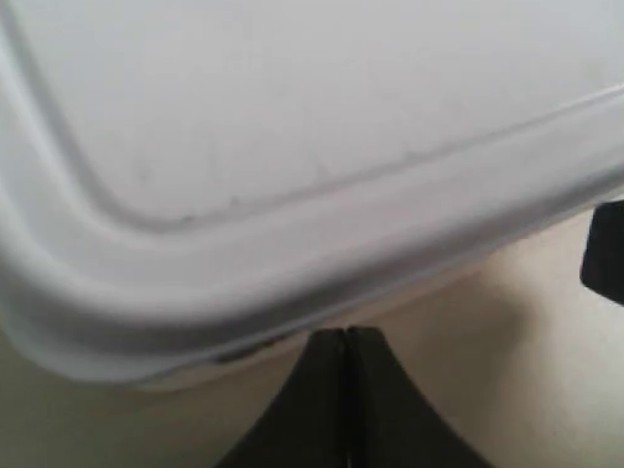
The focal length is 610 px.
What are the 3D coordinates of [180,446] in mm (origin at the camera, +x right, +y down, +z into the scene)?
(-27, 43, 128)

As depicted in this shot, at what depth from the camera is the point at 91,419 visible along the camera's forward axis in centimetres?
12.7

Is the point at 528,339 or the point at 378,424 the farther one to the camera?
the point at 528,339

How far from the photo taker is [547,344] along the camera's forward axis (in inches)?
6.21

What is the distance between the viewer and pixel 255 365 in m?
0.139

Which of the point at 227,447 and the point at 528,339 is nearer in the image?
the point at 227,447

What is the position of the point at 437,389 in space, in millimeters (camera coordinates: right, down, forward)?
(30, 37, 146)

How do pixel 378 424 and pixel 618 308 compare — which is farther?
pixel 618 308

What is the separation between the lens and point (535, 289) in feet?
0.540

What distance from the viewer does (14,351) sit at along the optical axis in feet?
0.423

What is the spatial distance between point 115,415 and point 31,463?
0.017m

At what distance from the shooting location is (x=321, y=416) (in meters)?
0.085

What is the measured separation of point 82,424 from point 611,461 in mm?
121

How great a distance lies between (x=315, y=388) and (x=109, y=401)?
5.7 cm

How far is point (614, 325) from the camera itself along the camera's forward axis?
0.544 feet

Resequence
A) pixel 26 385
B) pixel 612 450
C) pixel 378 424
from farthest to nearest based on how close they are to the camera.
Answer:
pixel 612 450 → pixel 26 385 → pixel 378 424

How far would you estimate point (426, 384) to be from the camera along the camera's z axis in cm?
14.6

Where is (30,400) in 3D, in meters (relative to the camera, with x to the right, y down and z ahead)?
(-0.056, 0.033, 0.126)

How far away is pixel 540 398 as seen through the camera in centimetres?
15.1

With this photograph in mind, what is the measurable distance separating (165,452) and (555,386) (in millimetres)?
94

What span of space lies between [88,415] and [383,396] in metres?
0.068

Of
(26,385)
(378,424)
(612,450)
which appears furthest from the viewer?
(612,450)
